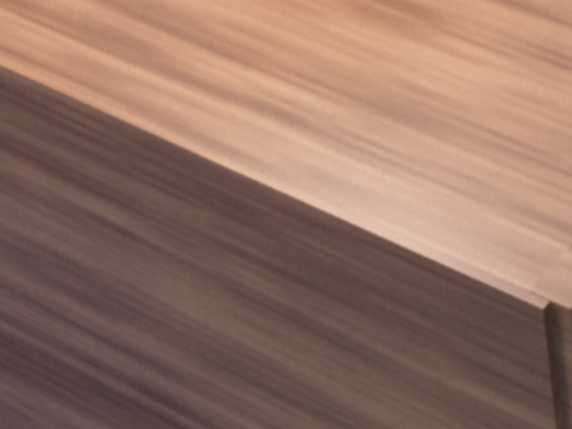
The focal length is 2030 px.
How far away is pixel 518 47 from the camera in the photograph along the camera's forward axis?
63.6 centimetres

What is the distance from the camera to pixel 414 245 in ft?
1.905

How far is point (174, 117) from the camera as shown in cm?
63.8

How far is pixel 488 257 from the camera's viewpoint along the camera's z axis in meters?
0.572
